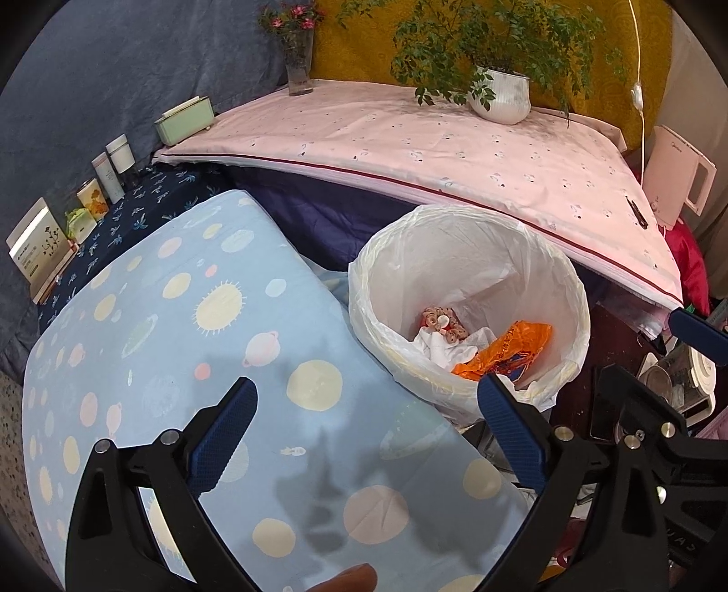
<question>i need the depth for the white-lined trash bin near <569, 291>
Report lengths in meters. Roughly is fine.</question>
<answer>0.25 meters</answer>
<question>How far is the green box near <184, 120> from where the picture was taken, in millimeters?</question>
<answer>610 millimeters</answer>
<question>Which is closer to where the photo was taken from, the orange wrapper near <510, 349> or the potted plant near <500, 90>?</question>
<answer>The orange wrapper</answer>
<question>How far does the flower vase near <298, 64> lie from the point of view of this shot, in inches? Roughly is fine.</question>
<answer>30 inches</answer>
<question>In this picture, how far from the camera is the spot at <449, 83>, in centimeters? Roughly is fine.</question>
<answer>48 centimeters</answer>
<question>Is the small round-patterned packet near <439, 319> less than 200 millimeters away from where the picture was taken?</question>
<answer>No</answer>
